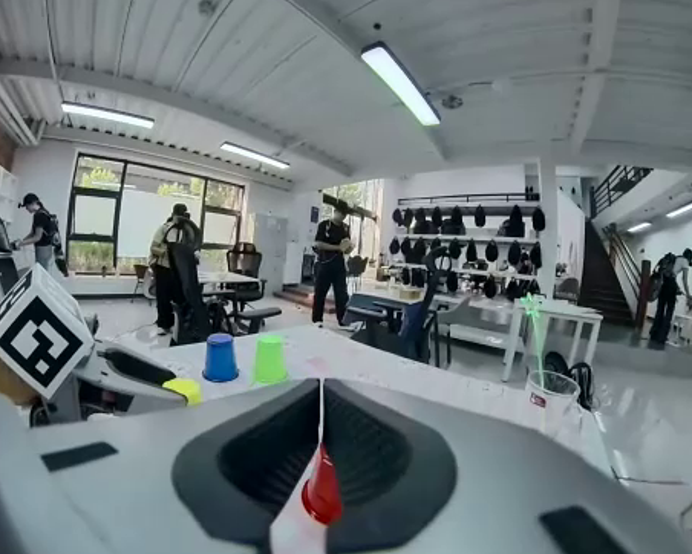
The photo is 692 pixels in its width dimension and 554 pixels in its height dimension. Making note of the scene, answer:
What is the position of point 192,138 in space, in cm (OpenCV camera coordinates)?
(-253.2, -232.9, 298.6)

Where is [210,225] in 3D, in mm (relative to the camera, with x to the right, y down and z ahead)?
(-2778, -1052, 4200)

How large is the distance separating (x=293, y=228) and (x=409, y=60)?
418.6cm

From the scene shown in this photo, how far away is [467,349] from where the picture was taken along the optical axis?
2760 millimetres

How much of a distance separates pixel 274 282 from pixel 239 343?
4767mm

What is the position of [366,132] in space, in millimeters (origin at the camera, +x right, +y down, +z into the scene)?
(332, -2061, 2973)

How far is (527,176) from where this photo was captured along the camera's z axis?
6417mm

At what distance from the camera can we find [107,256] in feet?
9.383

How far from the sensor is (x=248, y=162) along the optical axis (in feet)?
13.556

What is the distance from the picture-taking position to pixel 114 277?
9.293ft

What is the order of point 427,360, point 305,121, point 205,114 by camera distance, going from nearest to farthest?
point 427,360, point 205,114, point 305,121

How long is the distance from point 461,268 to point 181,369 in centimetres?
311.4

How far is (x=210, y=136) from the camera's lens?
9.840 ft

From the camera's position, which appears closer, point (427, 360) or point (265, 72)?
point (427, 360)

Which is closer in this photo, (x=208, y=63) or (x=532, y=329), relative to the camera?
(x=208, y=63)

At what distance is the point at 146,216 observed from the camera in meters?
3.258

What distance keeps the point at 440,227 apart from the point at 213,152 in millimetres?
4178

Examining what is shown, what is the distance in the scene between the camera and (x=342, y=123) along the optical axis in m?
2.768

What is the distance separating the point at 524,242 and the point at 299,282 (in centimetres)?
463.6

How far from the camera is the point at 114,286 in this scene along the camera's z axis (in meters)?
2.831

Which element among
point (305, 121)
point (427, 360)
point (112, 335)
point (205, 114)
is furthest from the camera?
point (305, 121)

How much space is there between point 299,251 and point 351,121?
133.45 inches
